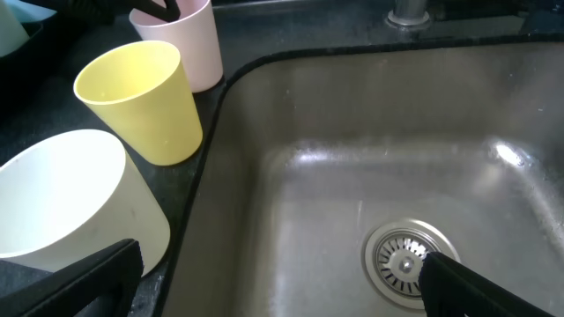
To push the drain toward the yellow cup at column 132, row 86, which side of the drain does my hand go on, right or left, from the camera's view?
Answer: right
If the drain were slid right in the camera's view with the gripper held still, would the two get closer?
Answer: no
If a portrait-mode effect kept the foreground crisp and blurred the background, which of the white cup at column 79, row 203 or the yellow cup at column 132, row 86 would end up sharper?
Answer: the white cup
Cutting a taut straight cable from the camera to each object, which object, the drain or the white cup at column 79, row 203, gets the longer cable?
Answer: the drain
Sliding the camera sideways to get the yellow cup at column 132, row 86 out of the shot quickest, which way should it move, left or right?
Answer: right
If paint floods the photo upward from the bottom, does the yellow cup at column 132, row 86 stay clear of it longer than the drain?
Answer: yes
